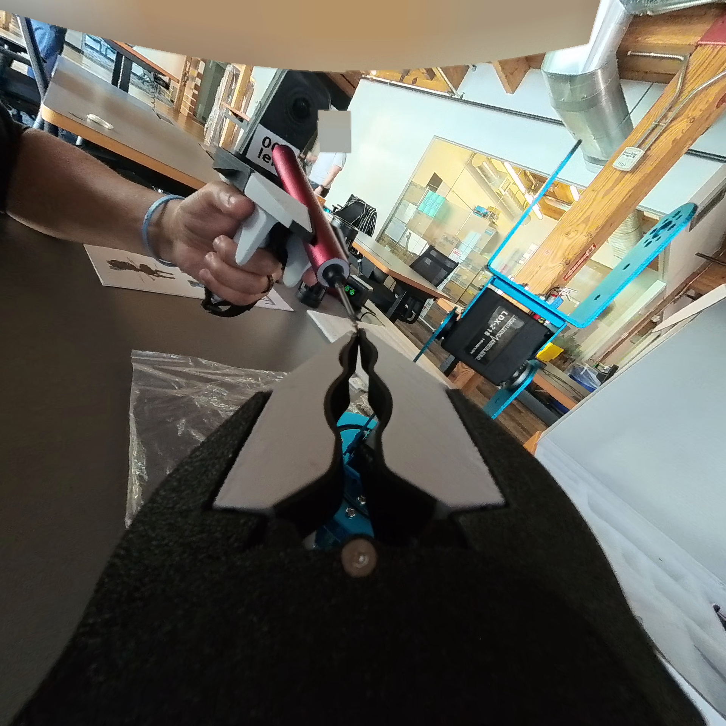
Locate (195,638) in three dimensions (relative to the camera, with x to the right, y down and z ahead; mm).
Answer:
(-24, 39, 43)

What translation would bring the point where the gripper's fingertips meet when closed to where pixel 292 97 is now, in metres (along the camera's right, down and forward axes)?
(-0.055, -0.195, 0.089)

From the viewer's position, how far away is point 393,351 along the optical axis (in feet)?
0.376

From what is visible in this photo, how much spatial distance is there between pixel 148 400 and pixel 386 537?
0.229 m

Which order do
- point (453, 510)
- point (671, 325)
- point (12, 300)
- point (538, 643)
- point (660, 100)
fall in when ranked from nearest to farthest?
point (538, 643)
point (453, 510)
point (12, 300)
point (671, 325)
point (660, 100)

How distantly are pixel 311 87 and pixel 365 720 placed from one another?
332 mm

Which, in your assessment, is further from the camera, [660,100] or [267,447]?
[660,100]

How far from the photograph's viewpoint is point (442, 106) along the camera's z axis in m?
4.954

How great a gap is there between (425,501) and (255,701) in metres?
0.040

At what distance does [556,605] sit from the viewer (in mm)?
46

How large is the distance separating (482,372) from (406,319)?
2602mm

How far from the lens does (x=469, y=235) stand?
4.597 m

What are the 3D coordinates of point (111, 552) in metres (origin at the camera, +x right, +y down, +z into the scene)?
(-0.145, 0.109, 0.176)

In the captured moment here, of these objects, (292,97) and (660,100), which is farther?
(660,100)

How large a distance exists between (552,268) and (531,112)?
3.114 meters

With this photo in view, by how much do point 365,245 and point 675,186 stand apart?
331.6 centimetres

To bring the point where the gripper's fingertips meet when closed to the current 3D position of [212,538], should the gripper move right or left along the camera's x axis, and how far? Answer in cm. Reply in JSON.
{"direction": "left", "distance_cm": 2.8}

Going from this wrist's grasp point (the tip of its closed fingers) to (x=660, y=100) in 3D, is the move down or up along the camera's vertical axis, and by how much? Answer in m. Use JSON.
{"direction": "up", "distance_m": 1.707}

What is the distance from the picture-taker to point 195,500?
6.4 centimetres

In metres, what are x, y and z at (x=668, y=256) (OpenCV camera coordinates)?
(3.909, -1.356, 3.895)

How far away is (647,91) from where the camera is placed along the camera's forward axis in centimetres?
288.6

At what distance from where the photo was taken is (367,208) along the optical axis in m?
3.607

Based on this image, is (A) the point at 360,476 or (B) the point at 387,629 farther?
(A) the point at 360,476

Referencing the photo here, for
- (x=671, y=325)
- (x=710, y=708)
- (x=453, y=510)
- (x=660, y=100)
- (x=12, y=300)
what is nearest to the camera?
(x=453, y=510)

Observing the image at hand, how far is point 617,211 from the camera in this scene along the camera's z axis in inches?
84.63

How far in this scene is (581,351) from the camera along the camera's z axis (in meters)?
4.857

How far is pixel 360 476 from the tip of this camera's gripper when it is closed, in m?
0.110
